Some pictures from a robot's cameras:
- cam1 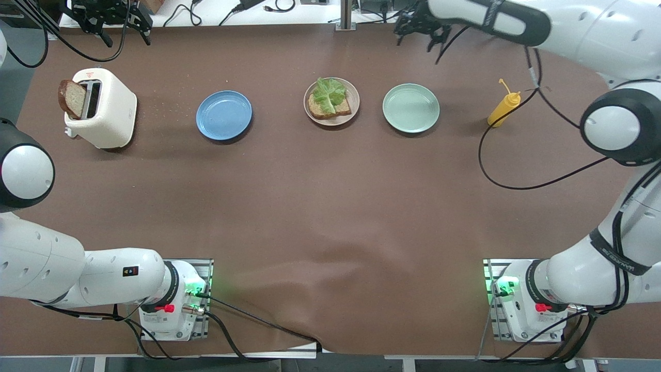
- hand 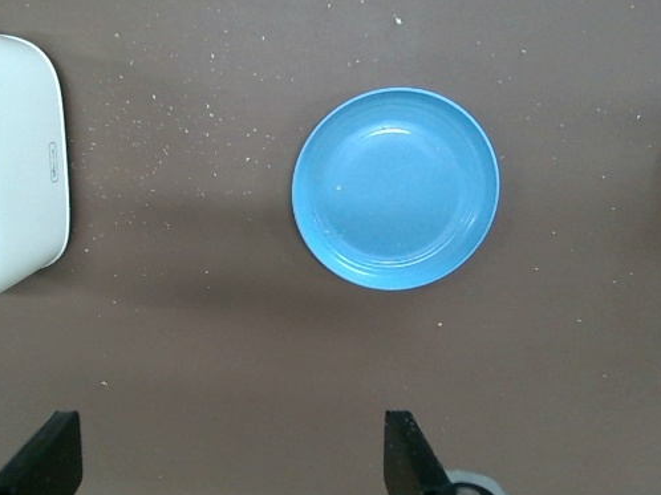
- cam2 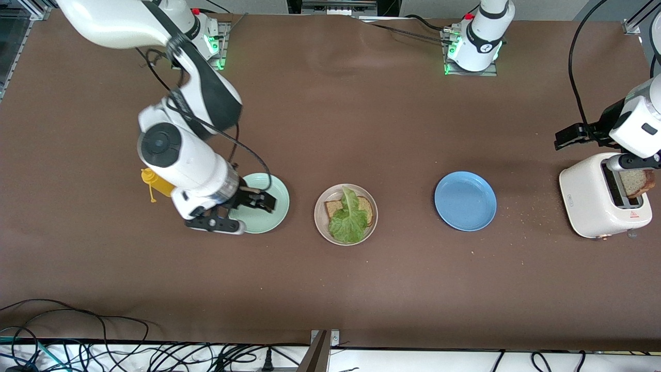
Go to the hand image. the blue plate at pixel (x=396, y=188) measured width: 198 mm
